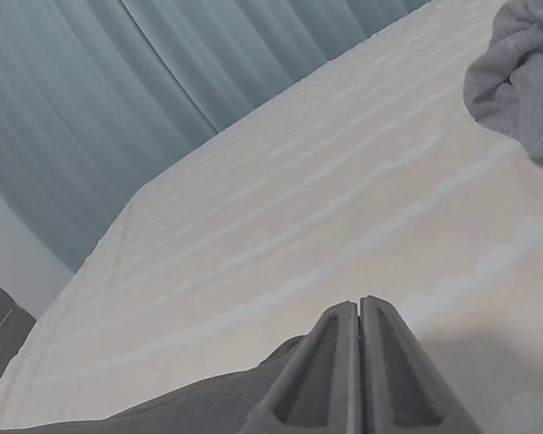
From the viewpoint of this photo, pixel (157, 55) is 127.6 cm away.
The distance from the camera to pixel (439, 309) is 15.7 cm.
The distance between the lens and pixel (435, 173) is 23.0 cm.
